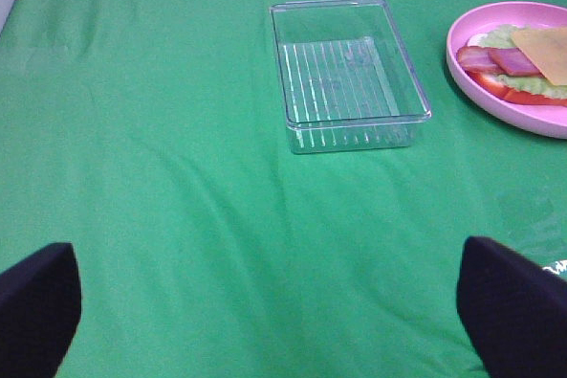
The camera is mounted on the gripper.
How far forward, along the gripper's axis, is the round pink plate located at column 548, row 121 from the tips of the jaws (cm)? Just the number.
32.2

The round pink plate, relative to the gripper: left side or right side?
right

